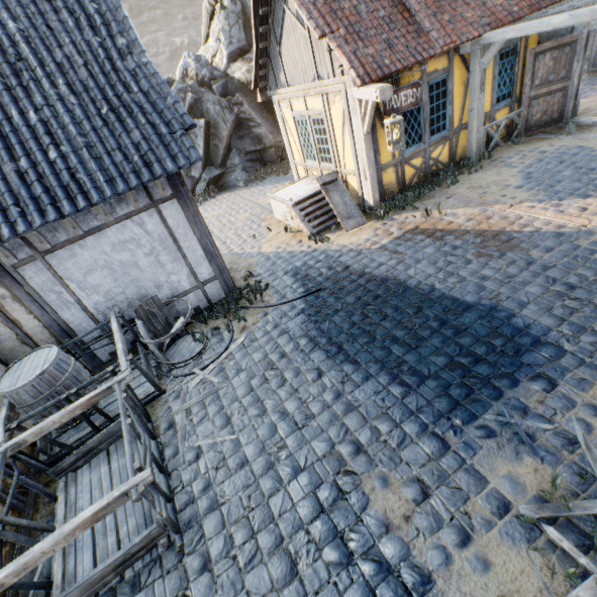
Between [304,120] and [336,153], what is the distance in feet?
5.15

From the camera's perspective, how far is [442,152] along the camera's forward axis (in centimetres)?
882

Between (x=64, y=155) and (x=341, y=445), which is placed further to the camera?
(x=64, y=155)

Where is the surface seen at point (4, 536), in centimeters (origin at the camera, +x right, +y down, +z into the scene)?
(-307, 249, 330)

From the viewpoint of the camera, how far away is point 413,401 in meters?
4.10

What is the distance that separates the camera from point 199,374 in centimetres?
548

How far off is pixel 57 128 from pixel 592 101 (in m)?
14.6

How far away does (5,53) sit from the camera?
458 centimetres

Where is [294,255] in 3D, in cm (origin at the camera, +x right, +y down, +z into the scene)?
(-11, -107, 797)

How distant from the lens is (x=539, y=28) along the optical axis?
6531mm

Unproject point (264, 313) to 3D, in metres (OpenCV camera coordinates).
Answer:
(-0.69, 0.31, 6.42)

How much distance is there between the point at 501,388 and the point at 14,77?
25.4 ft

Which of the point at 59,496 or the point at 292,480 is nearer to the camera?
the point at 292,480

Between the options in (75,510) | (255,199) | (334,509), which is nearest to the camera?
(334,509)

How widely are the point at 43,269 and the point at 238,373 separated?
11.9 feet

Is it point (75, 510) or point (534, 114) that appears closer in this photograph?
point (75, 510)

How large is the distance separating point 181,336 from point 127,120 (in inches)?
151

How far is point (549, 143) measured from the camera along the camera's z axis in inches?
351

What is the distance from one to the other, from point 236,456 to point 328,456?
1.21m

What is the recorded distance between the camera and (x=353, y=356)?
495 cm

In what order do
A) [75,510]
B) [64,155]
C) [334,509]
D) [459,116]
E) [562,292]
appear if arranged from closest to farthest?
1. [334,509]
2. [75,510]
3. [64,155]
4. [562,292]
5. [459,116]

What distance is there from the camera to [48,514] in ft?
13.8

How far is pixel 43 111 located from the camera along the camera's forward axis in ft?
15.0
